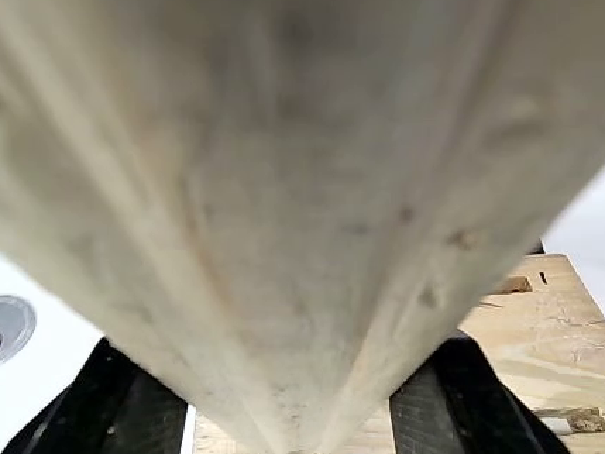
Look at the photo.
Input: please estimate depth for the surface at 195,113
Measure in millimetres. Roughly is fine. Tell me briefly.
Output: Roughly 34 mm from the viewpoint.
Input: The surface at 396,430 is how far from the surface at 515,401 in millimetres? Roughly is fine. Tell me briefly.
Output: Approximately 28 mm.
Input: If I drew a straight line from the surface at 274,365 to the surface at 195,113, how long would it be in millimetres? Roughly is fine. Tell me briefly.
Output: 39 mm
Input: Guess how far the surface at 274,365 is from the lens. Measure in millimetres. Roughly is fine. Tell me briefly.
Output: Estimated at 60 mm.
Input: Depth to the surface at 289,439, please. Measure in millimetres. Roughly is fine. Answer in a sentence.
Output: It's roughly 87 mm from the lens.
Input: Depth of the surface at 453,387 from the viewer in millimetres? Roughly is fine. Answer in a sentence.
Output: I'd say 61 mm.
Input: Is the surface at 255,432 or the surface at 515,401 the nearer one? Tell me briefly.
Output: The surface at 515,401, I think.
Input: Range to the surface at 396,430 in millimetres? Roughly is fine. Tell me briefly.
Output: Depth: 80 mm.
